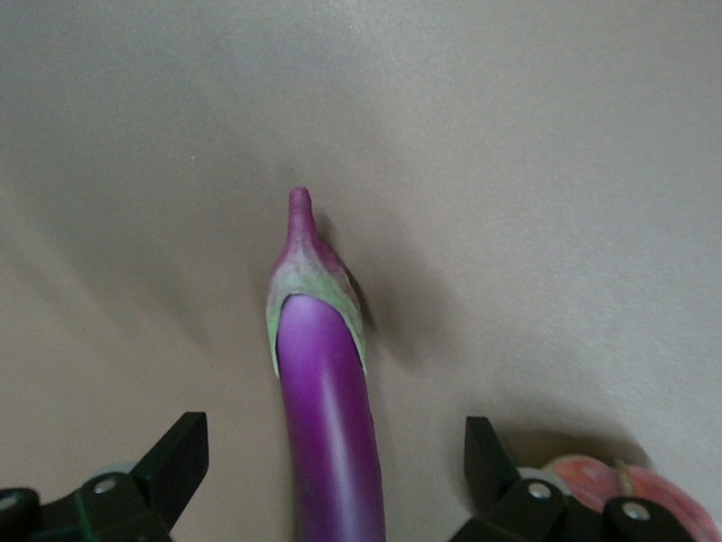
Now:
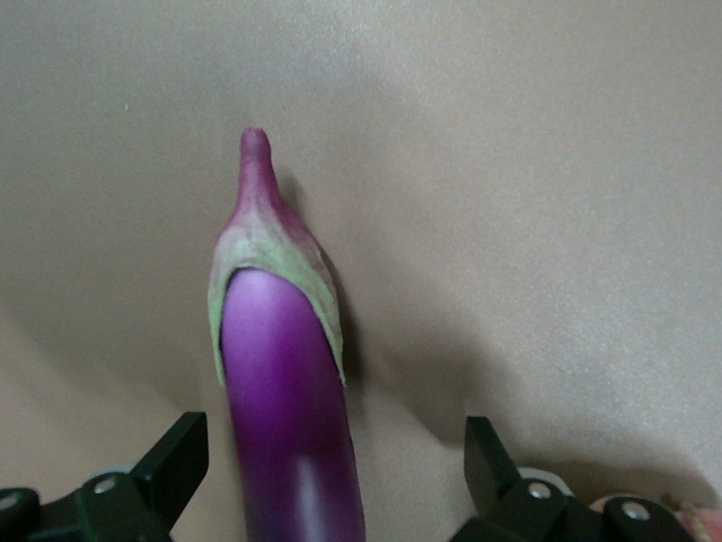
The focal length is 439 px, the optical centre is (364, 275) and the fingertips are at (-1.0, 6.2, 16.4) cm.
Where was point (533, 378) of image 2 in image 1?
[509, 369]
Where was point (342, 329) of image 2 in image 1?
[363, 330]
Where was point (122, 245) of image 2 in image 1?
[190, 264]
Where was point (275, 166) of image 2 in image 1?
[314, 212]
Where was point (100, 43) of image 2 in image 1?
[171, 108]
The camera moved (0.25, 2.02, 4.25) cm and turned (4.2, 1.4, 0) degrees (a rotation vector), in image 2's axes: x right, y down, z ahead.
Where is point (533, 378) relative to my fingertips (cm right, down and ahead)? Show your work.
In image 1: (509, 369)
Lens distortion: small
Corrected for the turn = (509, 369) rotated by (-4.2, -1.4, 0) degrees = (500, 402)
Parallax in x = 500 - 533 = -33 px
Pixels from centre = 500 - 364 = 136 px
Depth = (focal length × move right - pixels from centre × move ahead) / parallax = (439 × 0.25 - 136 × 4.25) / (-33) = (109.75 - 578) / (-33) = -468.25 / (-33) = 14.2 cm
Right of the camera = (x - centre x) × depth / focal length = (533 - 364) × 14.2 / 439 = 5.5 cm
Down from the camera = (y - centre y) × depth / focal length = (378 - 275) × 14.2 / 439 = 3.3 cm
From the fingertips = (right, down, depth) - fingertips = (5.5, 3.3, 14.2) - (-1.0, 6.2, 16.4) = (6.5, -2.9, -2.2) cm
Between the fingers? no
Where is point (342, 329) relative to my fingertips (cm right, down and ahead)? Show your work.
In image 1: (363, 330)
Lens distortion: small
Corrected for the turn = (363, 330) rotated by (-4.2, -1.4, 0) degrees = (352, 363)
Parallax in y = 363 - 329 = 34 px
Pixels from centre = 363 - 275 = 88 px
Depth = (focal length × move down - pixels from centre × move ahead) / parallax = (439 × 2.02 - 88 × 4.25) / 34 = (886.78 - 374) / 34 = 512.78 / 34 = 15.1 cm
Right of the camera = (x - centre x) × depth / focal length = (342 - 364) × 15.1 / 439 = -0.8 cm
Down from the camera = (y - centre y) × depth / focal length = (329 - 275) × 15.1 / 439 = 1.9 cm
From the fingertips = (right, down, depth) - fingertips = (-0.8, 1.9, 15.1) - (-1.0, 6.2, 16.4) = (0.2, -4.3, -1.3) cm
Between the fingers? no
